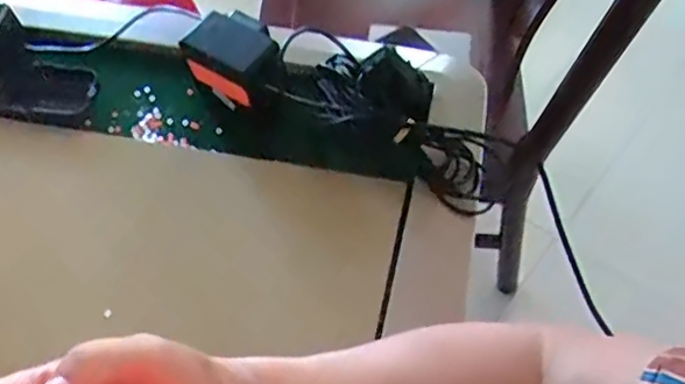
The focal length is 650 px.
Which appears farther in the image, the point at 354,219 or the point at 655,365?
the point at 354,219

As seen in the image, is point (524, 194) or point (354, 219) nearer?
point (354, 219)

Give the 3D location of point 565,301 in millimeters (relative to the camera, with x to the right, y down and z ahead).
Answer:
(461, 228, 1354)

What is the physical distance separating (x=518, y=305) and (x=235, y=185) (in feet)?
3.203

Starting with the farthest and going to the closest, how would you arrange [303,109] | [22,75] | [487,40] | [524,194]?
1. [487,40]
2. [524,194]
3. [22,75]
4. [303,109]

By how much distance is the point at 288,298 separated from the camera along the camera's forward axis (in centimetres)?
62.5

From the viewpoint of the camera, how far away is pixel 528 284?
1.320 m

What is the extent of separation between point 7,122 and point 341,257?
0.323 m

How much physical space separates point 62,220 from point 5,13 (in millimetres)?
226

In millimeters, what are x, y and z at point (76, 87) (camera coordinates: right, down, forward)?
(-239, -94, 589)

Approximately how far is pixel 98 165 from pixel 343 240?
0.220 meters

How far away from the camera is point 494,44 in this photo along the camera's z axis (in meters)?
1.274

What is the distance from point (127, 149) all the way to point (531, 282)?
37.84 inches

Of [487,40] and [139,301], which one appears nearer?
[139,301]

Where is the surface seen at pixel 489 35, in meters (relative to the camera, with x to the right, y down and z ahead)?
(0.280, -0.298, 1.243)

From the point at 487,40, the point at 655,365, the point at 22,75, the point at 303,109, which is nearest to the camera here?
the point at 655,365

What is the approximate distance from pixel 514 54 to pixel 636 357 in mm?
955

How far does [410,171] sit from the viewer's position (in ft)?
1.743

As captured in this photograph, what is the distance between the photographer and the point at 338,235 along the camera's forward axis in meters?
0.578

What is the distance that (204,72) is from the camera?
0.568 m

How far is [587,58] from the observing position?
811 mm

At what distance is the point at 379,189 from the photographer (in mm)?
541

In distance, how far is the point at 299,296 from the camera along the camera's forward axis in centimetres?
62.4
